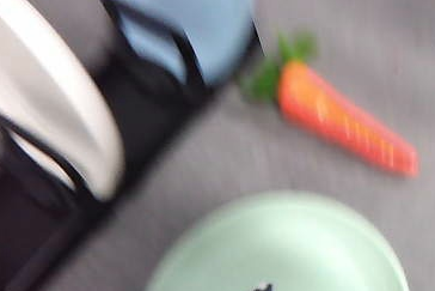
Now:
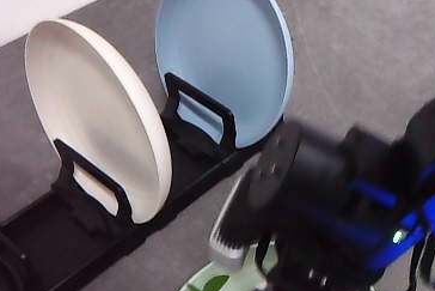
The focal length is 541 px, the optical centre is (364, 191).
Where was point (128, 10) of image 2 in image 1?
out of view
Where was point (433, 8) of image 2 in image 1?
out of view
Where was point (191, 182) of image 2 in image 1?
[157, 135]
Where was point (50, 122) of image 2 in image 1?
out of view
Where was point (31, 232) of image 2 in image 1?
out of view
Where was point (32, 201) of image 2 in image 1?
out of view
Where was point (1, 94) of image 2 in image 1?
out of view
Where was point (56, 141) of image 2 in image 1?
out of view
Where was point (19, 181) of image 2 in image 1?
out of view
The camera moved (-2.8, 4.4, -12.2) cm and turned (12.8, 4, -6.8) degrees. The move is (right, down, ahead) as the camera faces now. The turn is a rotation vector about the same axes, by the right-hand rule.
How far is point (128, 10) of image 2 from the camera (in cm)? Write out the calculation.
Match in image 1: out of view, so can't triangulate
Depth ≈ 82.2 cm
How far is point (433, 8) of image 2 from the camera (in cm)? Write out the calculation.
Match in image 1: out of view, so can't triangulate
Depth ≈ 85.6 cm
